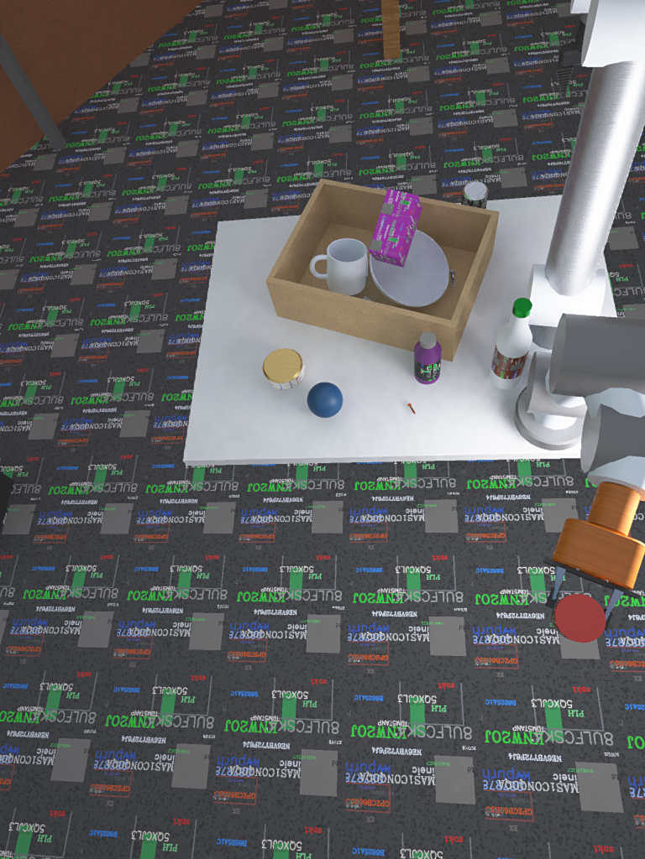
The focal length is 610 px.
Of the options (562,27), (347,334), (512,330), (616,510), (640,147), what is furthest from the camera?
(562,27)

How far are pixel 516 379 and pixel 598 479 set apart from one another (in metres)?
0.420

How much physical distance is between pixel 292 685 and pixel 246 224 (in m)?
1.333

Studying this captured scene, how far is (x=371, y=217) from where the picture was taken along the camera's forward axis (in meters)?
1.382

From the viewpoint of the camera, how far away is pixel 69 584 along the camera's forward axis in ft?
6.830

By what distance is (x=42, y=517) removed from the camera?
7.248ft

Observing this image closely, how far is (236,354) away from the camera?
4.342ft

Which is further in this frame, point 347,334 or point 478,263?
point 347,334

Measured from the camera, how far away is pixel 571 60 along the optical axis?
1.190 metres

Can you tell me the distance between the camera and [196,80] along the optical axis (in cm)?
322.1

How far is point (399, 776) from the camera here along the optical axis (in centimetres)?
169.9

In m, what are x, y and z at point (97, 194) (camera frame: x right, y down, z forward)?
(-1.086, -1.139, 2.936)

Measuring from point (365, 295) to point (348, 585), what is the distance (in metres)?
1.003

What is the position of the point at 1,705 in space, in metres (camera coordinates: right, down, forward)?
(-1.024, 0.879, 1.935)

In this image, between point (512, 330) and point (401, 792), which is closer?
point (512, 330)

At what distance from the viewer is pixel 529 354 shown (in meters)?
1.185

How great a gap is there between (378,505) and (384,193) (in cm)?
107.1

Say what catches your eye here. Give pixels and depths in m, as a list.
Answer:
- bottle [579, 618]: 0.701 m
- bowl [415, 275]: 1.332 m
